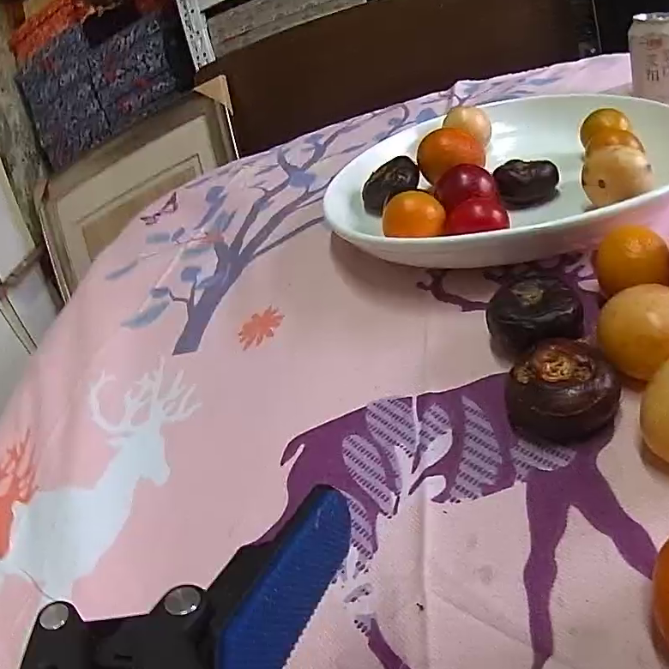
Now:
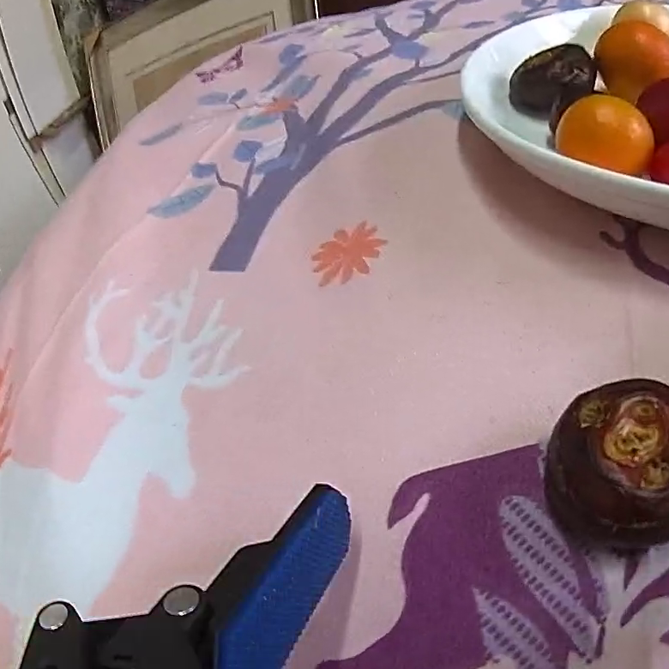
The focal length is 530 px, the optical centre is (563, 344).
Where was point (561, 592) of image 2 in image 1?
[374, 481]
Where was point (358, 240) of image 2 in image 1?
[267, 318]
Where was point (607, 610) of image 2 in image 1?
[401, 486]
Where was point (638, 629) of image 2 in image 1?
[418, 495]
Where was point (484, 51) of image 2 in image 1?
[343, 174]
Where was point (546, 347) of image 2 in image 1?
[375, 355]
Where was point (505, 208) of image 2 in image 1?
[358, 280]
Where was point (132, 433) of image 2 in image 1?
[127, 456]
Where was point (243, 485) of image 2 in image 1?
[199, 466]
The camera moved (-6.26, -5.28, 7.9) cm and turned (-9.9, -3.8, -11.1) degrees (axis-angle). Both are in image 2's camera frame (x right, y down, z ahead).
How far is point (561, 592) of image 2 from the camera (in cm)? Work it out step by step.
Match in image 1: (374, 481)
Lens distortion: too large to triangulate
Estimated depth ≈ 11.5 cm
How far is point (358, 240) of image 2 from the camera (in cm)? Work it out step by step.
Match in image 1: (267, 318)
Lens distortion: too large to triangulate
Estimated depth ≈ 19.8 cm
